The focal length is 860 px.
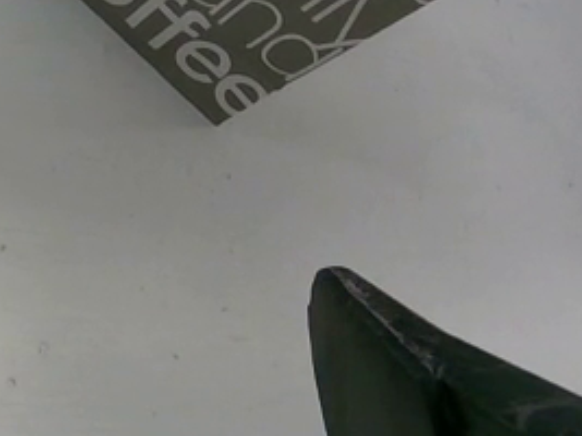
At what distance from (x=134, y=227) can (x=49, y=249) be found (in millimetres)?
46

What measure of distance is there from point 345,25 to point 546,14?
0.376 metres

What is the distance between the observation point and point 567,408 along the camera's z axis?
9.2cm

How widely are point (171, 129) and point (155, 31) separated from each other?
50 mm

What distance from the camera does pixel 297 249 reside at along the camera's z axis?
45.6 centimetres

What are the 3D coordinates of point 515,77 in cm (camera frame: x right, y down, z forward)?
(15.4, -9.9, 63.6)

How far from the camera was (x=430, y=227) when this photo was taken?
53.1 centimetres

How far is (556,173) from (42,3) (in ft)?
1.282

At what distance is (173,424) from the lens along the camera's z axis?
38.0cm

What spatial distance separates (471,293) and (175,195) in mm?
211

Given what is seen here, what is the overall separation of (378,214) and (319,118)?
2.52 inches

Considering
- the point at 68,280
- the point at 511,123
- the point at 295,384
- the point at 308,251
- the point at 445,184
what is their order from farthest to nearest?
the point at 511,123
the point at 445,184
the point at 308,251
the point at 295,384
the point at 68,280

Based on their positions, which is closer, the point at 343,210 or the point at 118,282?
the point at 118,282

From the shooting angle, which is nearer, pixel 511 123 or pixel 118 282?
pixel 118 282

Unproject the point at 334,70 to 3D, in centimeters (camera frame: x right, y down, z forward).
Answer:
(2.4, -8.6, 51.4)

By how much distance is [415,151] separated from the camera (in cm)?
54.0

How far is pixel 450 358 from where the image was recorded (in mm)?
105

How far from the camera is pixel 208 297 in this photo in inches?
16.18

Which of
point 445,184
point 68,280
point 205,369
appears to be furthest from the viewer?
point 445,184

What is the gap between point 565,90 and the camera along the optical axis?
673 mm

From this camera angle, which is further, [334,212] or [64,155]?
[334,212]

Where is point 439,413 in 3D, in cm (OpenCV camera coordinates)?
(1.5, 2.0, 9.2)

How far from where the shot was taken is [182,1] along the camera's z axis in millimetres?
379
